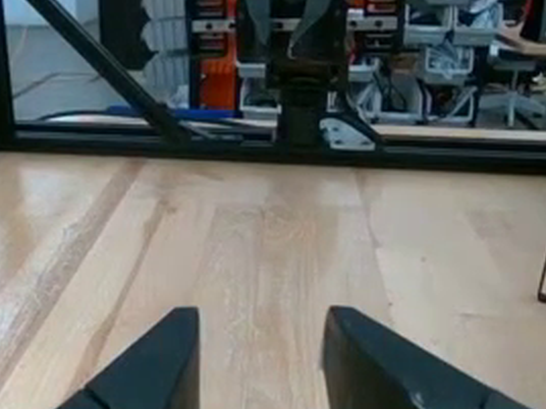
depth reading for the spot at (257, 5) - 553mm.
the spot at (396, 277) depth from viewpoint - 526mm.
the spot at (3, 169) distance from the spot at (113, 66) - 170mm.
